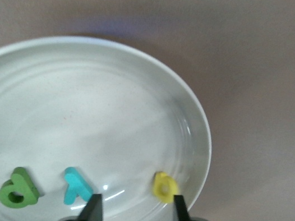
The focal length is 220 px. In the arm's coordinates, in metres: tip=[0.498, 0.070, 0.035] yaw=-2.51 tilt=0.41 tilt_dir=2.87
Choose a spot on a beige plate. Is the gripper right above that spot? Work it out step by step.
Beige plate: at (84, 87)
Spot straight below the gripper: (130, 178)
Gap right in the image: about -0.027 m
Gap up in the image: about 0.087 m
Image right, in the arm's axes = (cos(yaw), sin(yaw)) = (cos(-2.51), sin(-2.51)) = (-0.807, -0.590)
Image up, in the arm's axes = (-sin(yaw), cos(yaw)) = (0.590, -0.807)
Move = gap right * image right + gap up * image up = -0.027 * (-0.807, -0.590) + 0.087 * (0.590, -0.807) = (0.073, -0.054) m
Target = tip + move = (0.498, 0.070) + (0.073, -0.054) = (0.571, 0.016) m
Length of the move = sqrt(0.073^2 + (-0.054)^2) = 0.091 m
Lined up (within 0.02 m)? 0.091 >= 0.02, so no
